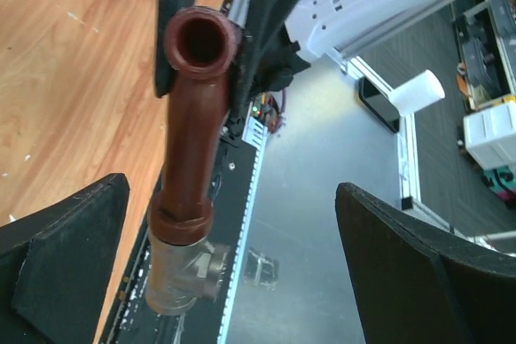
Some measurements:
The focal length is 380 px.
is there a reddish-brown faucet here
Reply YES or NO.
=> YES.
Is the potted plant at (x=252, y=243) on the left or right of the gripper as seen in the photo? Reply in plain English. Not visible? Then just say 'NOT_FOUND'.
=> NOT_FOUND
